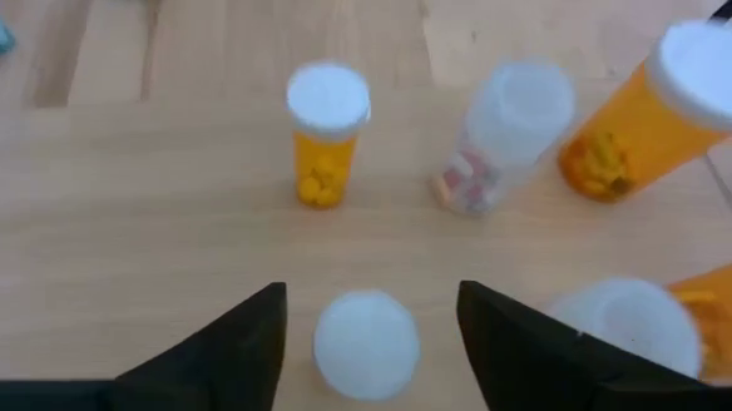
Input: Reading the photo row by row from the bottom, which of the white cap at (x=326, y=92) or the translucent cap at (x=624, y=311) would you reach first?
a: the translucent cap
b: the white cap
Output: a
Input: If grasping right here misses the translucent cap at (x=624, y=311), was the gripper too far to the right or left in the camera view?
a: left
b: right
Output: a
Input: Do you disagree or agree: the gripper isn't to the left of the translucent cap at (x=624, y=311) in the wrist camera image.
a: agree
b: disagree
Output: b
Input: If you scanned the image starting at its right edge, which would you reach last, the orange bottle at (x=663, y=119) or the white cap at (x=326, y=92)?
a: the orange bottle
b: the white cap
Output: b
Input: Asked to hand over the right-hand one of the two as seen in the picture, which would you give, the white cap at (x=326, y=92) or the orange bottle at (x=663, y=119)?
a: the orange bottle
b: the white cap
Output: a
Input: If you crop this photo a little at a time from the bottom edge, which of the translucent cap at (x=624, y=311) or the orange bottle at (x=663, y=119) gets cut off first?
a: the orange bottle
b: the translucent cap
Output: b
